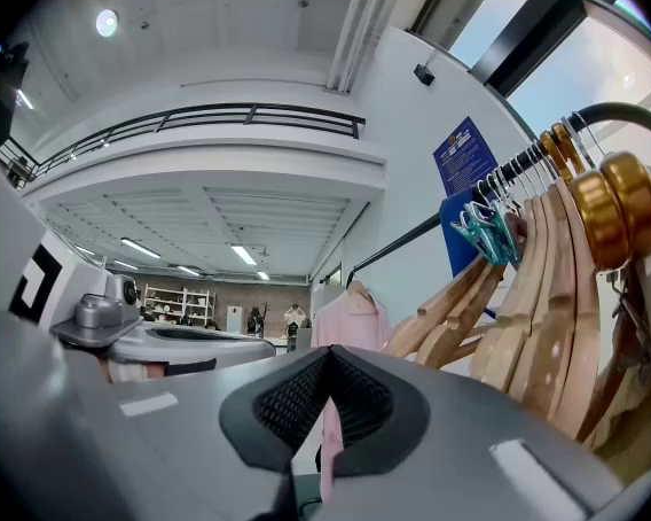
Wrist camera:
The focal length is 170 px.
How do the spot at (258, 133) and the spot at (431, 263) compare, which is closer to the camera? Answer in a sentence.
Checking the spot at (258, 133) against the spot at (431, 263), the one with less depth is the spot at (431, 263).

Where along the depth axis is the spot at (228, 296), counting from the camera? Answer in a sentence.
From the lens, the spot at (228, 296) is about 5.65 meters away.

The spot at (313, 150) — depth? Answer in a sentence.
The distance from the camera to the spot at (313, 150) comes out to 1.39 meters.

